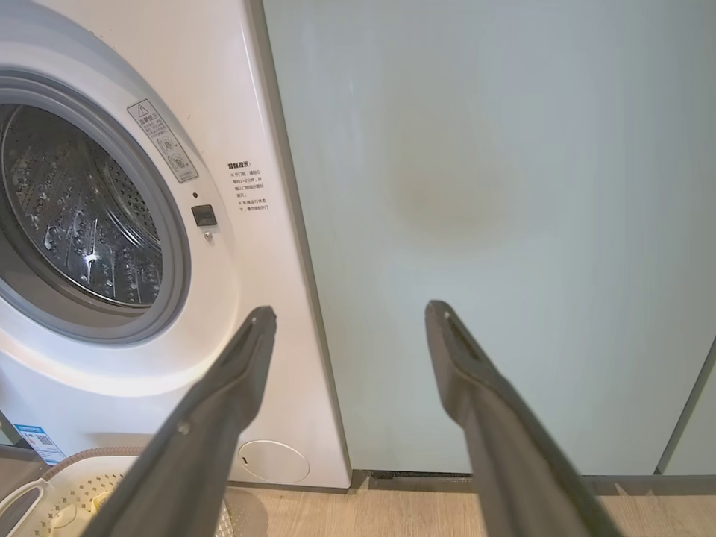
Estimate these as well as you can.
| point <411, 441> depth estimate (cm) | 49.1 |
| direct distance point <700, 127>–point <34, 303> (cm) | 76.6 |
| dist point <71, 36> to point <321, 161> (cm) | 24.7 |
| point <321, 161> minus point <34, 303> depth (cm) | -16.1 |
